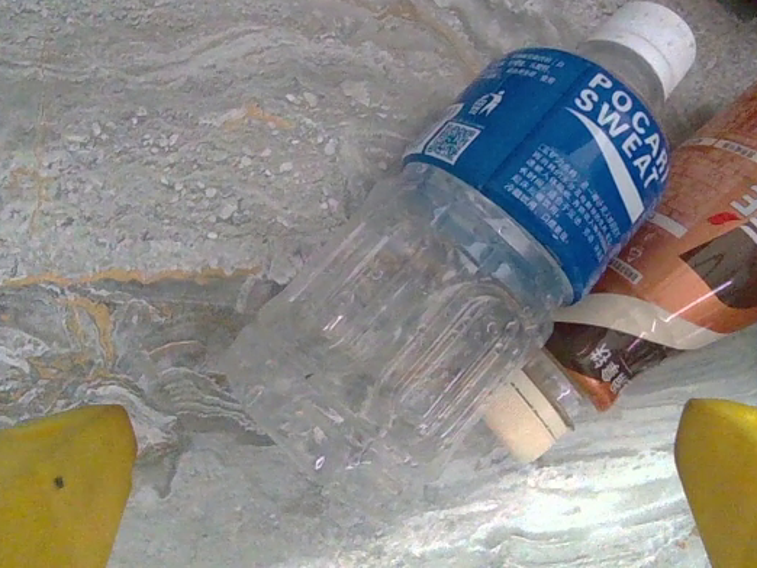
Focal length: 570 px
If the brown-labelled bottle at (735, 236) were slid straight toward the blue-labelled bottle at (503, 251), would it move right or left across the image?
left

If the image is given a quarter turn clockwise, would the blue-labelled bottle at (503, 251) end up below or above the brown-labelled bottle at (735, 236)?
above

